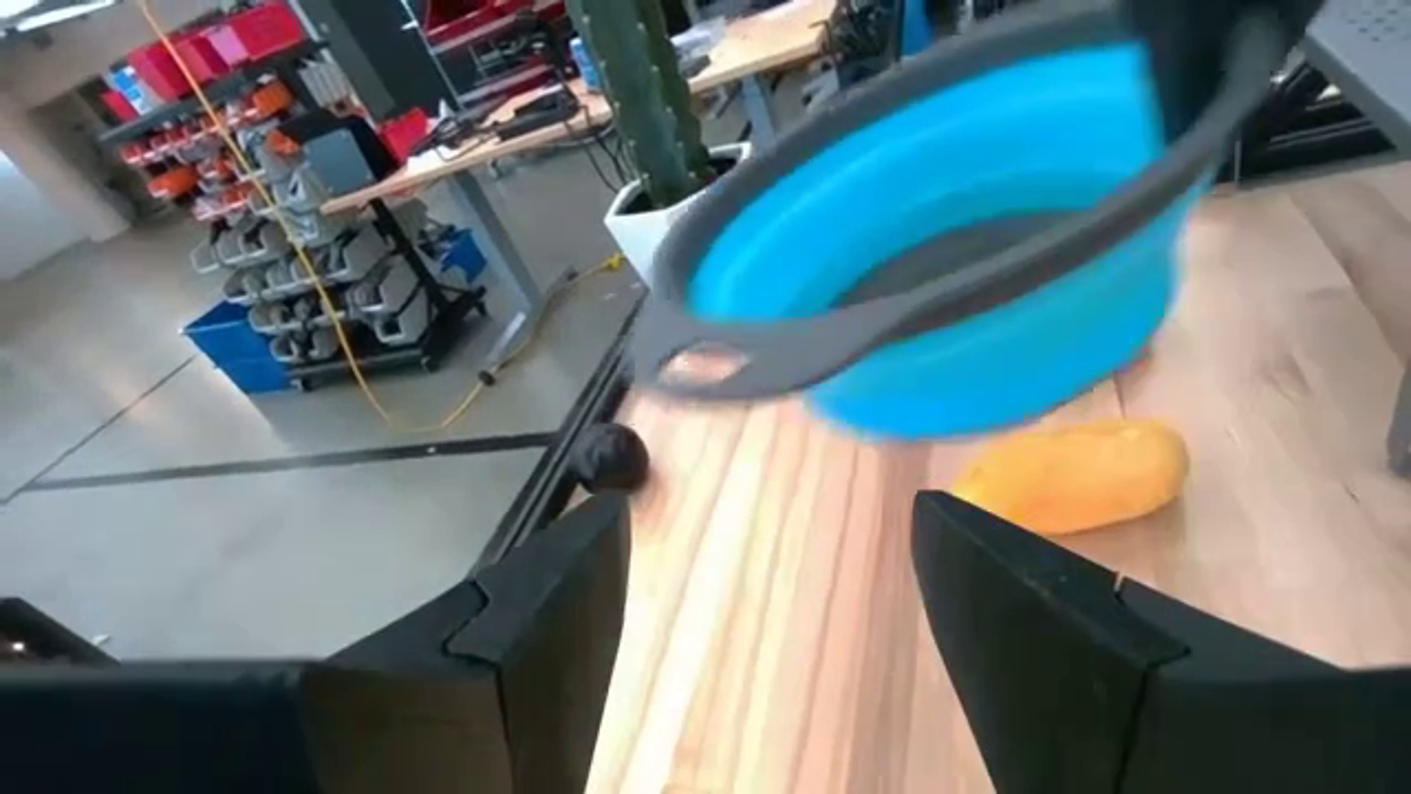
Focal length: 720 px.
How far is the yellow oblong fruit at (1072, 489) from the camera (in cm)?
36.7
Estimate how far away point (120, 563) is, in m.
2.675
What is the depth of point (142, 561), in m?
2.628
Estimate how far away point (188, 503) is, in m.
2.875
